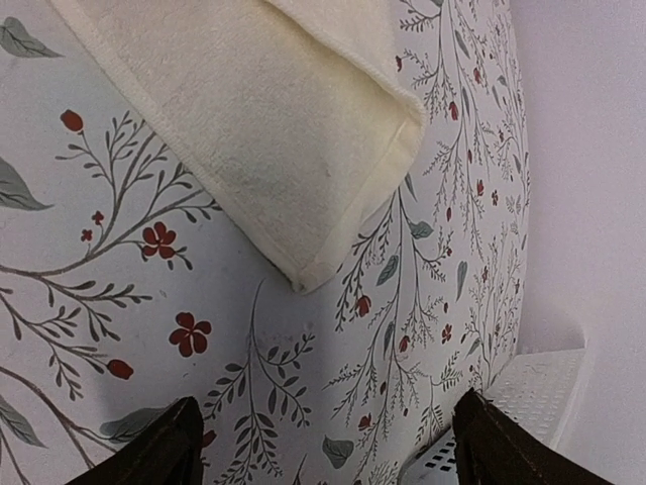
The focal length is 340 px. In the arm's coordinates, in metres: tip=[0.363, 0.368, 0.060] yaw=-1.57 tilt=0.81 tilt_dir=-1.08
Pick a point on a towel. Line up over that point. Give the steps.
Towel: pixel (277, 98)
Where the gripper would land: (241, 362)
Error right in the picture: about 0.021 m
Error up in the picture: about 0.107 m
Picture right, in the arm's axes = (cos(yaw), sin(yaw)) = (cos(-1.57), sin(-1.57)) = (0.001, -1.000)
Picture up, in the arm's axes = (-sin(yaw), cos(yaw)) = (1.000, 0.001)
Move = error right * picture right + error up * picture up = 0.021 * (0.001, -1.000) + 0.107 * (1.000, 0.001) = (0.107, -0.021) m
Target = tip + move = (0.363, 0.368) + (0.107, -0.021) = (0.470, 0.347) m
Distance to move = sqrt(0.107^2 + (-0.021)^2) = 0.109 m
Lined up already (within 0.02 m)? 0.109 >= 0.02, so no
